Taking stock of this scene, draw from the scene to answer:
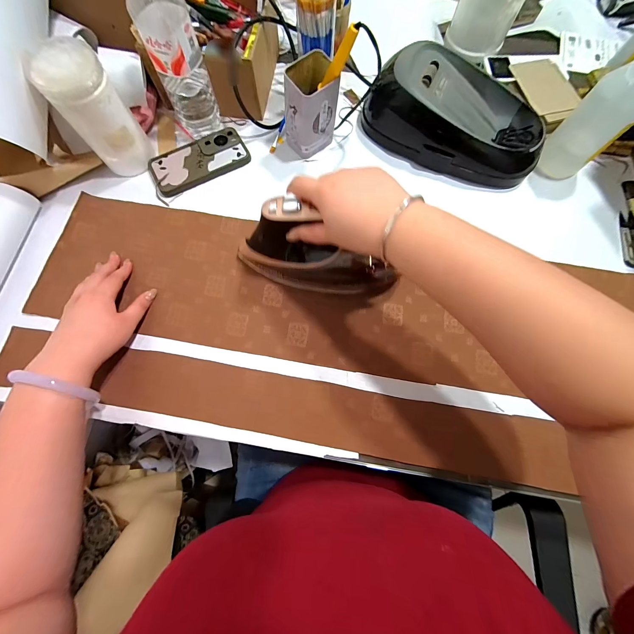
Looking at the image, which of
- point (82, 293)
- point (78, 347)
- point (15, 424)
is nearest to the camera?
point (15, 424)

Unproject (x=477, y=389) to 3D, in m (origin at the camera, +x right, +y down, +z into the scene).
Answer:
(0.221, 0.100, 0.382)

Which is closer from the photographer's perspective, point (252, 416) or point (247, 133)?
point (252, 416)

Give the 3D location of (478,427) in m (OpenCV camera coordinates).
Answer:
(0.222, 0.152, 0.381)

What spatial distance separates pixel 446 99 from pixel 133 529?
988 millimetres

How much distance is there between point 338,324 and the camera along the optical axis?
0.41 m

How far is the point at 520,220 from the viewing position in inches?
18.20

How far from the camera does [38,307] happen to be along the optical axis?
0.41m

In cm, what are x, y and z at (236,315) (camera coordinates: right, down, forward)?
(-12.1, -0.2, 41.3)

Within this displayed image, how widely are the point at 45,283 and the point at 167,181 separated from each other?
9.51 inches

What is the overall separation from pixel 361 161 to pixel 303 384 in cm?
39.3

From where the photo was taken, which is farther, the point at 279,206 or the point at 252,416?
the point at 252,416

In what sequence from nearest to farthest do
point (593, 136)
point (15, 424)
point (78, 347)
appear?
point (15, 424) → point (78, 347) → point (593, 136)

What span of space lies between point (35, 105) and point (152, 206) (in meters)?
0.17

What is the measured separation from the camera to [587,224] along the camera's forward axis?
0.46 meters

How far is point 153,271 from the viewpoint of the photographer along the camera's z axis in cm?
43.0

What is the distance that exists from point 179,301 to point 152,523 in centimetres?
49.8

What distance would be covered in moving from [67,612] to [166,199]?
51.4 cm

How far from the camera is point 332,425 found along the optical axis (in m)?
0.37

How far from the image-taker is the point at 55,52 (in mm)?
342

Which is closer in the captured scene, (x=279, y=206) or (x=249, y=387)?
(x=279, y=206)

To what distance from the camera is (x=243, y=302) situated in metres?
0.42

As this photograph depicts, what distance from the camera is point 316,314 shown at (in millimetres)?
412
